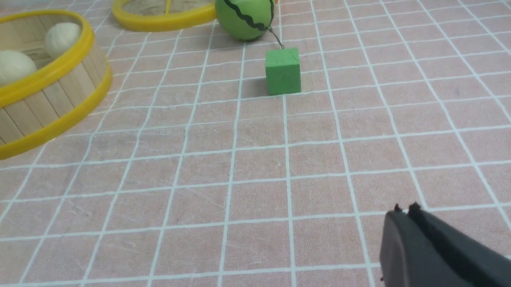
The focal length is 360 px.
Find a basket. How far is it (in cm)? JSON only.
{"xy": [48, 101], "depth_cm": 37.7}
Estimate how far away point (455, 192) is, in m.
0.274
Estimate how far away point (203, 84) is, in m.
0.436
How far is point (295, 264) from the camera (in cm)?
24.9
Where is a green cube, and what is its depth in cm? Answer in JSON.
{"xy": [282, 60], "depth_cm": 38.2}
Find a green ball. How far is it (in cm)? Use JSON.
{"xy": [244, 15], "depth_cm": 44.8}
